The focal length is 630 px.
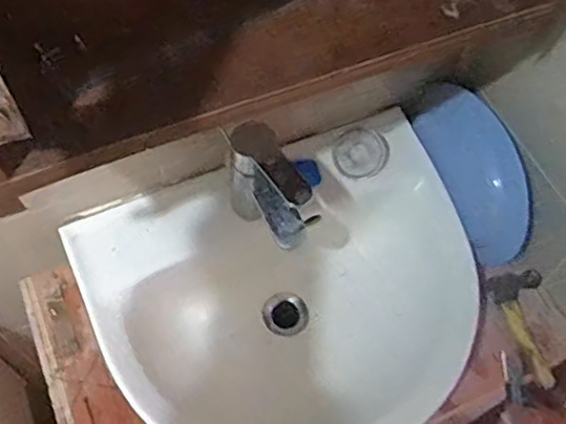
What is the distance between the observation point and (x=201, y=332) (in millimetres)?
814

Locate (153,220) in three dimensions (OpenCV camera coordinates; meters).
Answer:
(-0.159, 0.011, 0.773)

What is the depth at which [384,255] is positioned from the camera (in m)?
0.837

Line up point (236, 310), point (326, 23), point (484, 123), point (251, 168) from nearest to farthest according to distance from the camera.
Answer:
point (326, 23) → point (251, 168) → point (484, 123) → point (236, 310)

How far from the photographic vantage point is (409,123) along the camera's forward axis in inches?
33.31

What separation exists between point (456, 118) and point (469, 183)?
0.271 ft

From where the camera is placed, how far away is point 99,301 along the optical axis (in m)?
0.730

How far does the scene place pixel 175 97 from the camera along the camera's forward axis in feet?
1.805

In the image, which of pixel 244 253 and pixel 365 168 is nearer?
pixel 365 168

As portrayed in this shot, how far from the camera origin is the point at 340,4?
0.550m

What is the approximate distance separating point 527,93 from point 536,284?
0.247m

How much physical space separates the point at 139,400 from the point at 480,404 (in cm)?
39.6

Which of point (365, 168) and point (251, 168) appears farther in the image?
point (365, 168)

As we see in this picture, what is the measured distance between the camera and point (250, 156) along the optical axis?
2.174 feet

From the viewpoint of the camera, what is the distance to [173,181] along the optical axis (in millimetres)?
787

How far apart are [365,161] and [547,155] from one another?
0.214 meters

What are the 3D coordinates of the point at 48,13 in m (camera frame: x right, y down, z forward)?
(-0.189, -0.160, 0.504)

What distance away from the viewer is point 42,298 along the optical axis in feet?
2.717

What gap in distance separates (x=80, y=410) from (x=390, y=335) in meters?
0.391

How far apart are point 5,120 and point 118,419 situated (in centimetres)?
48.9

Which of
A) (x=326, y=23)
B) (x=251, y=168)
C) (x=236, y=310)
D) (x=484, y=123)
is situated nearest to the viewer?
(x=326, y=23)

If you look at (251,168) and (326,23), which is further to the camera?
(251,168)

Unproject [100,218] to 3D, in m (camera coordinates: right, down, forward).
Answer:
(-0.226, 0.008, 0.775)
